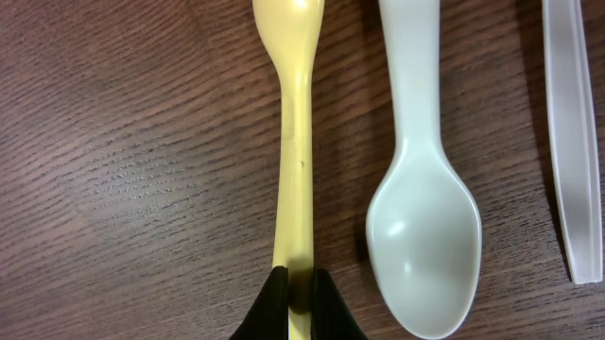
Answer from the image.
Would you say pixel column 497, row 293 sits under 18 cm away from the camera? yes
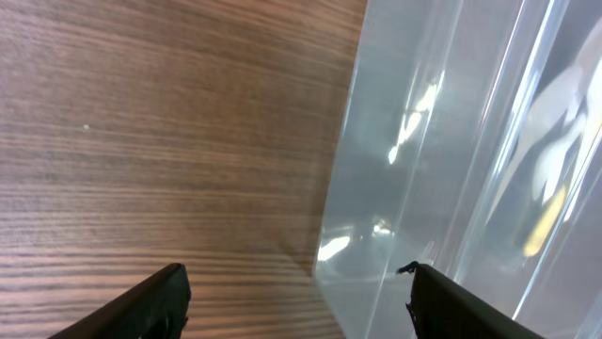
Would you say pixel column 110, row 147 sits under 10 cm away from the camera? no
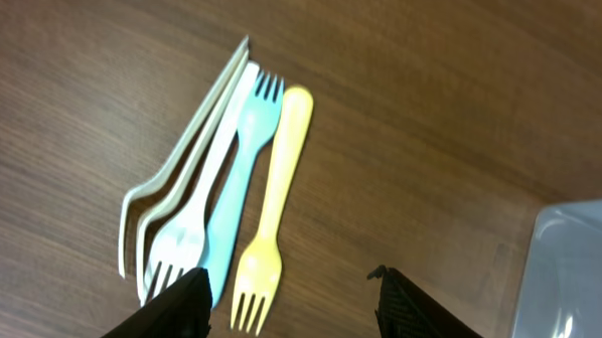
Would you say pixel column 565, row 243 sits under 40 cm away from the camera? yes
